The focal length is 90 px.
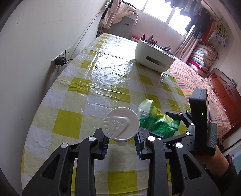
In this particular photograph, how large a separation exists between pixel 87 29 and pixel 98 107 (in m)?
0.987

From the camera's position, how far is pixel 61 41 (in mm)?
423

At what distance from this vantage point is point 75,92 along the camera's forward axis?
0.695ft

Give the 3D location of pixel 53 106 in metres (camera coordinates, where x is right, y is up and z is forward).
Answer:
(-0.152, -0.016, 0.167)

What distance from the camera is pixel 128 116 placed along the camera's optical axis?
8.9 centimetres

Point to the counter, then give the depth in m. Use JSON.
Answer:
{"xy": [93, 84], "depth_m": 0.250}

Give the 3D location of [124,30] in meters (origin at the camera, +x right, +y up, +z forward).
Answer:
(0.073, 1.417, 1.558)

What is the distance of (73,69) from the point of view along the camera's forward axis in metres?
0.262

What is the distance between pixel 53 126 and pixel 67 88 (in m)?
0.107

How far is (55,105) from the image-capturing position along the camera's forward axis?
0.170 m

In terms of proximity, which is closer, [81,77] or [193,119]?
[193,119]

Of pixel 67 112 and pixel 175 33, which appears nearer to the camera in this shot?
pixel 67 112

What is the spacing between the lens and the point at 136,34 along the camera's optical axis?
2038 millimetres

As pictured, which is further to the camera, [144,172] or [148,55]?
[148,55]

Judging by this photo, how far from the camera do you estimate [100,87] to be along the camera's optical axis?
25.3 centimetres

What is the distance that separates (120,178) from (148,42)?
53.9 centimetres

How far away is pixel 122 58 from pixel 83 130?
1.243 feet

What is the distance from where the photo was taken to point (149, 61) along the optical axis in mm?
400
